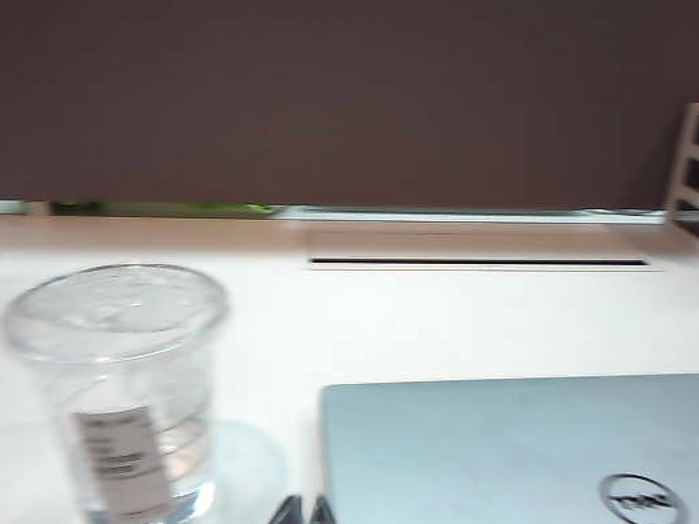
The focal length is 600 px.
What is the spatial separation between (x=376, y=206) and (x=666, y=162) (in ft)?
1.177

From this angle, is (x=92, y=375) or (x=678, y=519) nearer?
(x=92, y=375)

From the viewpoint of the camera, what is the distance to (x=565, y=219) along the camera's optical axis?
79.0 centimetres

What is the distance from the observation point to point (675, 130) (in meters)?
0.721

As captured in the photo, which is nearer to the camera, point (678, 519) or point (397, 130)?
point (678, 519)

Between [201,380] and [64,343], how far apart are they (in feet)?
0.193

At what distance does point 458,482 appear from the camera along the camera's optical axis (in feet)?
1.039

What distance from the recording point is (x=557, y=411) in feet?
1.233

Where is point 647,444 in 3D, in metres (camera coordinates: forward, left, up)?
(0.350, -0.175, -0.107)

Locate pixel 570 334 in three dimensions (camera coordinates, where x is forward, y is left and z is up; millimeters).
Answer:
(509, -188, -61)

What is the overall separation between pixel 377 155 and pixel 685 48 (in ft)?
1.201

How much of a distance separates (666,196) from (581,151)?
0.130m

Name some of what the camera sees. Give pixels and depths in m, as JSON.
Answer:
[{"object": "coffee cup", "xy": [121, 398], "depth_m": 0.250}, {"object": "laptop", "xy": [554, 478], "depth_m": 0.321}]

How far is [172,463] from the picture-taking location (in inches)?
10.87

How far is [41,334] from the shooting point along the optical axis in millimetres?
251

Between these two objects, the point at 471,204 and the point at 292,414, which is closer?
the point at 292,414

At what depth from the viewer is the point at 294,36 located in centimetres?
66.1

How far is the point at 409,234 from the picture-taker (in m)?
0.720
